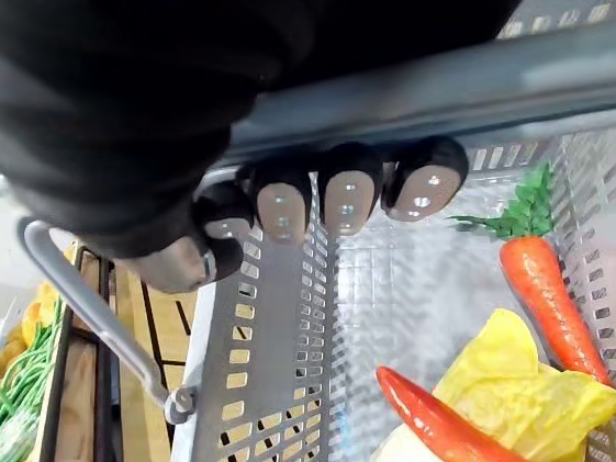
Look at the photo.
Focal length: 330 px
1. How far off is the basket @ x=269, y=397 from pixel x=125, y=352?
Close to 12.7 cm.
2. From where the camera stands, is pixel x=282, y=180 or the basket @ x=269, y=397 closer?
Pixel x=282, y=180 is closest.
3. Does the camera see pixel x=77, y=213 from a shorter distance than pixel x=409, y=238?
Yes
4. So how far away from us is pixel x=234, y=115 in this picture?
Somewhere near 6.7 cm.
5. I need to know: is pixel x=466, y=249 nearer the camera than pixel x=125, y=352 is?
No
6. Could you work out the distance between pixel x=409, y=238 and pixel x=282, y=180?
Roughly 26.1 cm in a straight line.
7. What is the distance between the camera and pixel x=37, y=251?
Maybe 11.3 cm.
